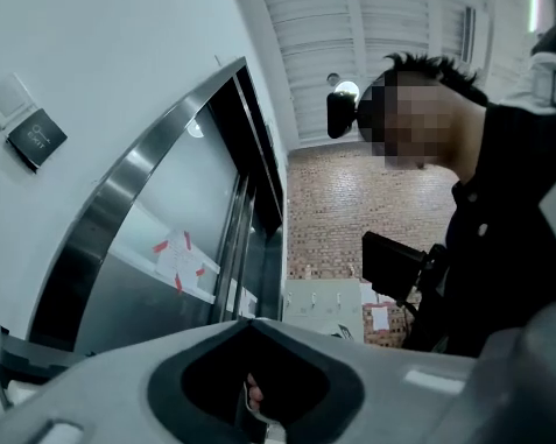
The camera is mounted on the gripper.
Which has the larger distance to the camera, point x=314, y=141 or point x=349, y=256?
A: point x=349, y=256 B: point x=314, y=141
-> B: point x=314, y=141
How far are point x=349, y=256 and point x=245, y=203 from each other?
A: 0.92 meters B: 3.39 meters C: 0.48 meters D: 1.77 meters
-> D: 1.77 meters
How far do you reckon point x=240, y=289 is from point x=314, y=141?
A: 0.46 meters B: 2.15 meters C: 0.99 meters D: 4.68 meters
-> D: 4.68 meters
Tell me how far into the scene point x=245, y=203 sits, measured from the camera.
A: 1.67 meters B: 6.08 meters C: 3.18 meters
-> A: 1.67 meters
